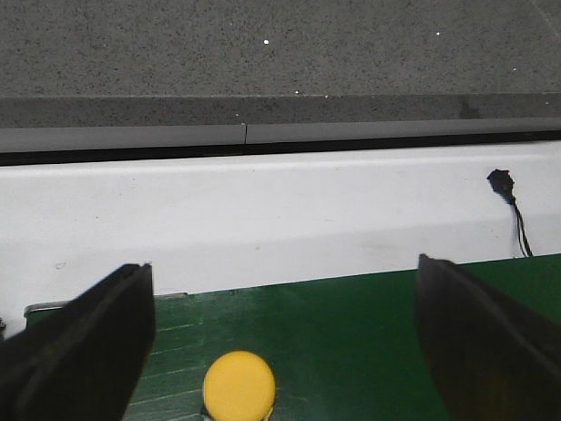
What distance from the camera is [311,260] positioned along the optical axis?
439 mm

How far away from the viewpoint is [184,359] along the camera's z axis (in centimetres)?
31.6

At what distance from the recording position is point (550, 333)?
7.4 cm

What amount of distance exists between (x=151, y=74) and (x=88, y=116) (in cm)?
6.9

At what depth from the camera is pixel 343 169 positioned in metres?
0.503

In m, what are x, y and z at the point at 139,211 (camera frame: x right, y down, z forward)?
(-0.140, 0.001, 0.446)

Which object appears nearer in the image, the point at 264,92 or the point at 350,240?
the point at 264,92

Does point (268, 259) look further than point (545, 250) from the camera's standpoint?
No

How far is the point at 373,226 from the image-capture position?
0.468 meters

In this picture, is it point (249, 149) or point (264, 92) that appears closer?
point (264, 92)

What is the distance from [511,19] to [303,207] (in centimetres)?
34.5

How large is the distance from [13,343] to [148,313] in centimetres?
3.5

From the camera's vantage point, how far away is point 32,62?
406 millimetres

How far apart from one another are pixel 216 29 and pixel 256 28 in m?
0.042

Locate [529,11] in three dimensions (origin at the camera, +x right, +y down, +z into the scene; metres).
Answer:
(0.308, -0.246, 0.543)

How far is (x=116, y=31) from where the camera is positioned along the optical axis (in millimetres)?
441

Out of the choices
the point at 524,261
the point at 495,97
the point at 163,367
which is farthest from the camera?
the point at 495,97

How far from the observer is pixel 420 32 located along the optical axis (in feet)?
1.630

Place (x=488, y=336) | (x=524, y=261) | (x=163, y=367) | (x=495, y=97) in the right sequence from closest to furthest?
1. (x=488, y=336)
2. (x=163, y=367)
3. (x=524, y=261)
4. (x=495, y=97)

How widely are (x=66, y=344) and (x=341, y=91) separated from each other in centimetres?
39.7

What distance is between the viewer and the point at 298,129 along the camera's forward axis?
483mm

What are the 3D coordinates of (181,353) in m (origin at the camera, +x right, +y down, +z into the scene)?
(-0.068, 0.099, 0.318)

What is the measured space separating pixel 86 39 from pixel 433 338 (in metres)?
0.440
